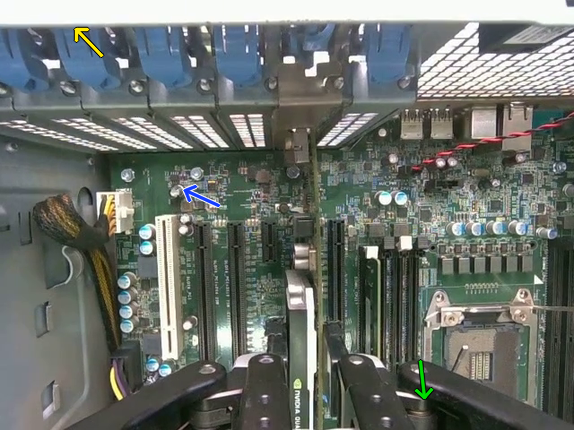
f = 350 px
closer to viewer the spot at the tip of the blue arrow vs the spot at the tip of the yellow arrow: The spot at the tip of the yellow arrow
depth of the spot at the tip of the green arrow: 0.092 metres
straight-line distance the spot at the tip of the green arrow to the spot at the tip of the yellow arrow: 0.131 metres
